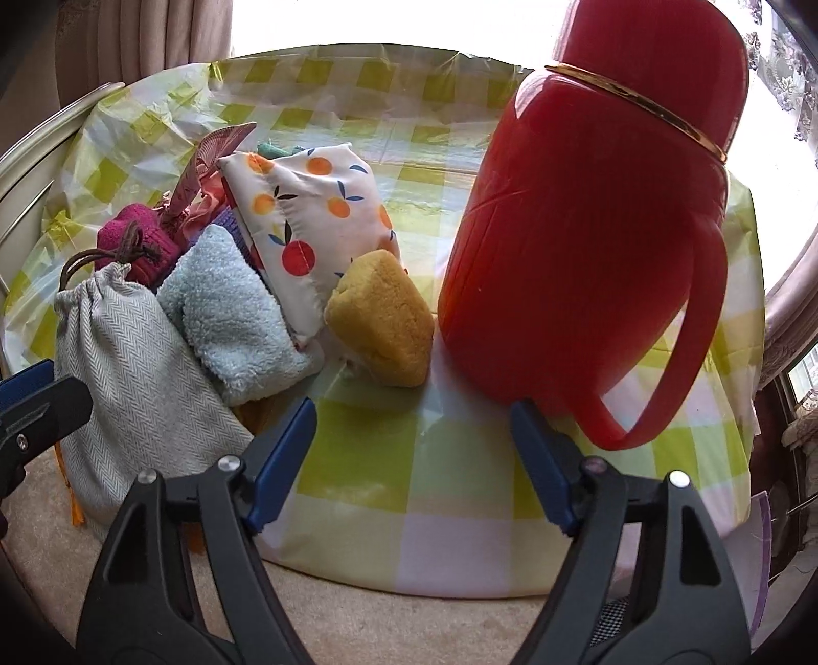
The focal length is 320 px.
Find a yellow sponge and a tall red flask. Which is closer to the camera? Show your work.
Yellow sponge: pixel (384, 322), depth ≈ 14.2 cm
Tall red flask: pixel (587, 230), depth ≈ 9.3 cm
Comparison: 9.3 < 14.2
Closer: tall red flask
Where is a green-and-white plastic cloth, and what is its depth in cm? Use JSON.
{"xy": [357, 460], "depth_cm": 14.7}
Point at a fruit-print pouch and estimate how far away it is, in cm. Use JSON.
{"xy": [312, 225], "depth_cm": 15.8}
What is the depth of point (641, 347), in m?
0.118
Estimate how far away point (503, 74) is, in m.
0.384
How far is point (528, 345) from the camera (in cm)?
13.3
